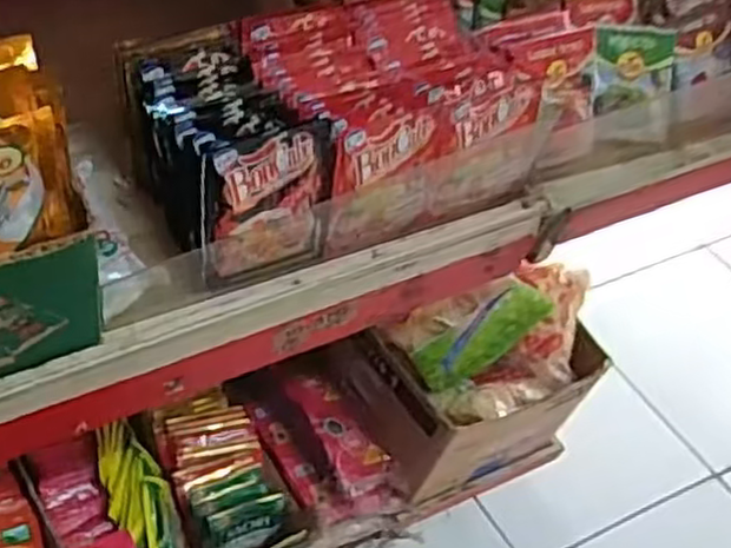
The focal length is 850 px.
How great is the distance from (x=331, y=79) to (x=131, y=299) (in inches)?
7.69

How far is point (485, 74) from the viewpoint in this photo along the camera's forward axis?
558 millimetres

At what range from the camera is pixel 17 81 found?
343 millimetres

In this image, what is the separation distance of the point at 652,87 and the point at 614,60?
0.032m

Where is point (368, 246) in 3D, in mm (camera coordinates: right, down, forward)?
(-2, -16, 544)

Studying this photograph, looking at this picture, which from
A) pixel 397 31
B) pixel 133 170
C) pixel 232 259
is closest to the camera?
pixel 232 259

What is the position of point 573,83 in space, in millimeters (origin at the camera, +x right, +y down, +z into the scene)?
(128, -123, 613)

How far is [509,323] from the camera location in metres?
0.881

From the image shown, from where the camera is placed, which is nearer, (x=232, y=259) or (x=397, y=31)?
(x=232, y=259)

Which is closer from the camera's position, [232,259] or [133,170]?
[232,259]

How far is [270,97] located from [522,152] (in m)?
0.165

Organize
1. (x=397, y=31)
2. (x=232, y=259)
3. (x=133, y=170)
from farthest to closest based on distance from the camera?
(x=397, y=31) > (x=133, y=170) > (x=232, y=259)

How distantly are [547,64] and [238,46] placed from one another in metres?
0.205

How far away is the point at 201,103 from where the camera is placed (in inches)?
19.64

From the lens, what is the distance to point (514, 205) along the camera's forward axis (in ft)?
1.922

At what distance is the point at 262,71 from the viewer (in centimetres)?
53.7

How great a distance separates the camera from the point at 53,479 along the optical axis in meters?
0.767

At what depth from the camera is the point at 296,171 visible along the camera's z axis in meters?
0.469

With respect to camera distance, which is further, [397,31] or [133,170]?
[397,31]

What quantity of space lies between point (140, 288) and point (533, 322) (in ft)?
1.667

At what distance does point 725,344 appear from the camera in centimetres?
141.1

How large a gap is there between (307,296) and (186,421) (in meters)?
0.385

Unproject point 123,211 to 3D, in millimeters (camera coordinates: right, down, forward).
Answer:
(-157, -41, 531)
